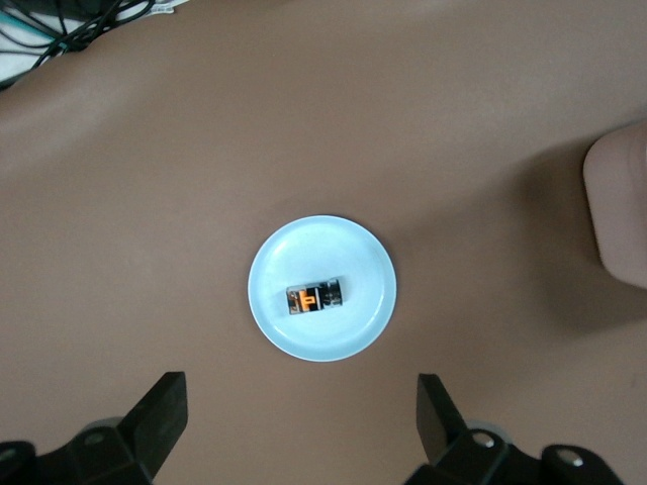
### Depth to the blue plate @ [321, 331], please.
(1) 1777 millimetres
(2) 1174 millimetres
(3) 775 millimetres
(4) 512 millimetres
4

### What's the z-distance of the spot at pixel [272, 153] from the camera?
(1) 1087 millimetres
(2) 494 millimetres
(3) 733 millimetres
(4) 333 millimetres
2

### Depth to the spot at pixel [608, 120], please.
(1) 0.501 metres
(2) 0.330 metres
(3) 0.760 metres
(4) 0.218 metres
1

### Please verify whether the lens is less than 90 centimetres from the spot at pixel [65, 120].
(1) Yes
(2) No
1

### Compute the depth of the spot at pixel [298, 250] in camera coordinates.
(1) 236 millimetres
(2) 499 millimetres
2

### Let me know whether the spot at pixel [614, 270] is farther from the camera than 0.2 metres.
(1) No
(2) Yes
2

